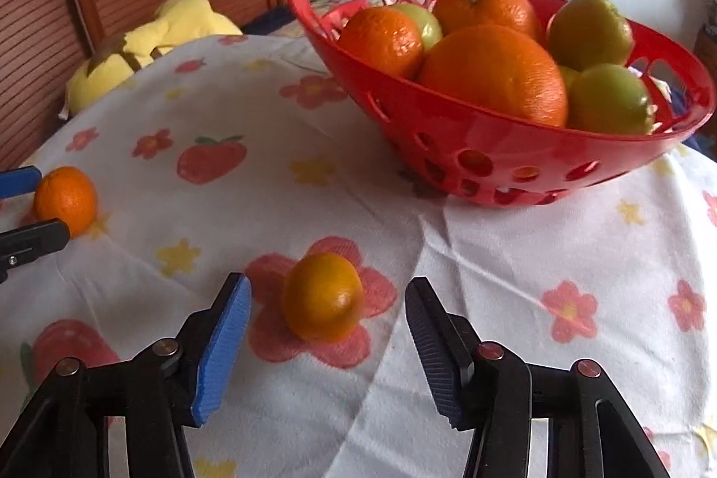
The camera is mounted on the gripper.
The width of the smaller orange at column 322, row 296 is 1.2 inches.
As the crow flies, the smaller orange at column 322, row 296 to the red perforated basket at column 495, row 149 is 3.0 inches.
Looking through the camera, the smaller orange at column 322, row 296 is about 4.6 inches away.
